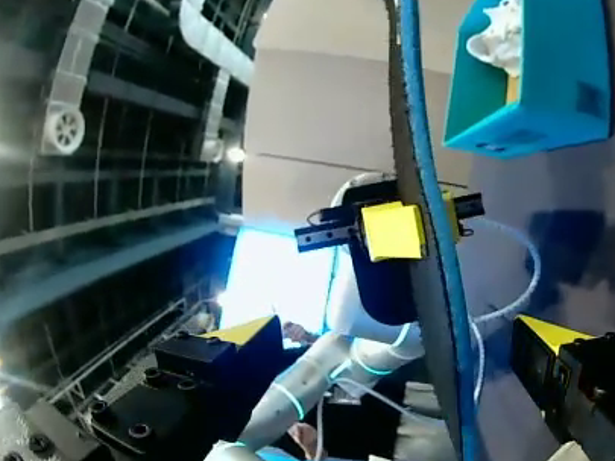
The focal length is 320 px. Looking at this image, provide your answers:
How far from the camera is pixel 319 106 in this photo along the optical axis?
1.797 metres

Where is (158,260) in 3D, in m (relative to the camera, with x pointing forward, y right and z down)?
(5.282, -2.701, 0.553)

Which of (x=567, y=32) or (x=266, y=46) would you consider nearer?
(x=567, y=32)

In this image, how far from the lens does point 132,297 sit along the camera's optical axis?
188.77 inches

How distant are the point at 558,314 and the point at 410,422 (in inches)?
39.87

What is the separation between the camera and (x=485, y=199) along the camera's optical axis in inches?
26.48

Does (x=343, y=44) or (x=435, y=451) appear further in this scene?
(x=343, y=44)

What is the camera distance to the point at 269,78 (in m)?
1.785

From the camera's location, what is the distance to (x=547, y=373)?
0.070 metres

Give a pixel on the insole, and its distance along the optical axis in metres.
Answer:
(422, 166), 0.096 metres

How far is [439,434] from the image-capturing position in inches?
40.57

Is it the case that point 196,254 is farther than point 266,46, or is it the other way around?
point 196,254

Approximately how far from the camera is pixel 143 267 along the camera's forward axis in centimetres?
494.8

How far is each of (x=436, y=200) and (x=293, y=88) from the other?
188.3cm

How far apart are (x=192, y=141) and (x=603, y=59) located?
621.2cm

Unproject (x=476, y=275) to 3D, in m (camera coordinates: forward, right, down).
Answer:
(0.676, 0.392, 0.113)

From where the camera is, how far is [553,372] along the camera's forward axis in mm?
66

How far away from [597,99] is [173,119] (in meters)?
5.984
